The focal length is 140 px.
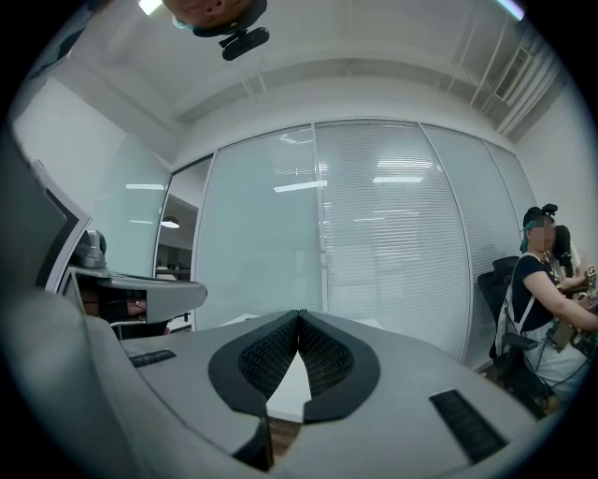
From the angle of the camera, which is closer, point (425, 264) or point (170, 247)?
point (425, 264)

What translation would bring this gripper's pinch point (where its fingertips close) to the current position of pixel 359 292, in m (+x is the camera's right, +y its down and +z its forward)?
(0.366, 0.264, 0.664)

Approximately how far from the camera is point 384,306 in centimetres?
72.0

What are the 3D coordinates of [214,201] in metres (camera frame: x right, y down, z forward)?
(-0.761, -0.337, 1.138)

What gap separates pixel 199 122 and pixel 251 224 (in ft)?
7.854

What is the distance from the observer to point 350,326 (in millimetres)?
75

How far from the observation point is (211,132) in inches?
57.50

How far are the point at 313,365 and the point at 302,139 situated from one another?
4.584 ft

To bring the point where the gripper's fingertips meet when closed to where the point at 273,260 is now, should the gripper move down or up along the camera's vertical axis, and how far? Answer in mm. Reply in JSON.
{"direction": "down", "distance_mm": 90}

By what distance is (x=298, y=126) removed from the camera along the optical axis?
3.729ft

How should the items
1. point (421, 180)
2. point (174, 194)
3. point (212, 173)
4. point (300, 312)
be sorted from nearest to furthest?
point (300, 312)
point (421, 180)
point (212, 173)
point (174, 194)

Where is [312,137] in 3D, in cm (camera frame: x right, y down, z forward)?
(11.9, -88.2, 107.5)

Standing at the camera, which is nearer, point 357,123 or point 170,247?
point 357,123

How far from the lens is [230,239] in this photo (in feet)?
3.341

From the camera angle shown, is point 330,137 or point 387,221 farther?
point 330,137

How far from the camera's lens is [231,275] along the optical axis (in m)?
0.957

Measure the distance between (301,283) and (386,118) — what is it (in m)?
1.647

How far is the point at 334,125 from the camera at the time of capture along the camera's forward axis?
1.064 m

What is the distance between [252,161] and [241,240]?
2.399ft

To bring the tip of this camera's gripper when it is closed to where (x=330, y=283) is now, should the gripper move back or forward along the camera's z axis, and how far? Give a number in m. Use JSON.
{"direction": "forward", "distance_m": 0.710}

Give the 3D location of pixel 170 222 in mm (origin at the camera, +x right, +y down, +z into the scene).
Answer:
(-2397, -313, 2084)

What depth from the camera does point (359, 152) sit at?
95.5 cm

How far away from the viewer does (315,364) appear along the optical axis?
0.074 meters

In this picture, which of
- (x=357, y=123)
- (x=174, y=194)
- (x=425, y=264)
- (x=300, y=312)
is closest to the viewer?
(x=300, y=312)

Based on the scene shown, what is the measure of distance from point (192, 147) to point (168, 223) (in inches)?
59.19

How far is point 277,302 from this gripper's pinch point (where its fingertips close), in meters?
0.840

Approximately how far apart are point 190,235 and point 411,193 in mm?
3239
